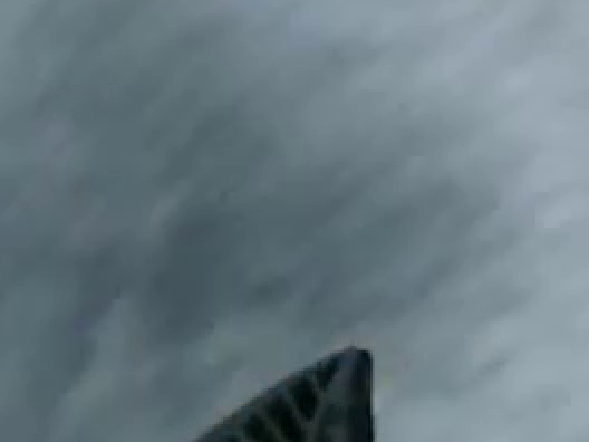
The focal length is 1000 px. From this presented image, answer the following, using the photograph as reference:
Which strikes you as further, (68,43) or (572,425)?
(68,43)

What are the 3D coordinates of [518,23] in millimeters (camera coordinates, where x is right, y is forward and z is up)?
(43, 188, 38)

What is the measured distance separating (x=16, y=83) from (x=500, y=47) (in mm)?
96

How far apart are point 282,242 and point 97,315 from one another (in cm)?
3.7

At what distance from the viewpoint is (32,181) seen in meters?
0.205

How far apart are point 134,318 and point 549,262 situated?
0.078 metres

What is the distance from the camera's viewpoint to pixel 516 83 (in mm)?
186

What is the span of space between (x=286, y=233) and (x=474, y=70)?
4.7 centimetres

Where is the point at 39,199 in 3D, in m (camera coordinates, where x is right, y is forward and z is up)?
(-0.048, 0.204, 0.004)

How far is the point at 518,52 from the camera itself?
0.613 feet

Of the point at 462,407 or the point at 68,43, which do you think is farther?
the point at 68,43

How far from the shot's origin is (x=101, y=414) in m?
0.195

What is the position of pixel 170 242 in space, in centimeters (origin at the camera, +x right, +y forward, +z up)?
(-2.3, 19.7, -0.4)

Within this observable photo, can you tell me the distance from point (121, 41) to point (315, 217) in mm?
54

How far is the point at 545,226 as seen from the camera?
180 mm

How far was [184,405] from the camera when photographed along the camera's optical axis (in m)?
0.191

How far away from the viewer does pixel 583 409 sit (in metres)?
0.174

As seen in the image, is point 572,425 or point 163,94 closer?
point 572,425

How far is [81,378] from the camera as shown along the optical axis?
0.645ft

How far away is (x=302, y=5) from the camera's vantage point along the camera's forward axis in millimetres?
199
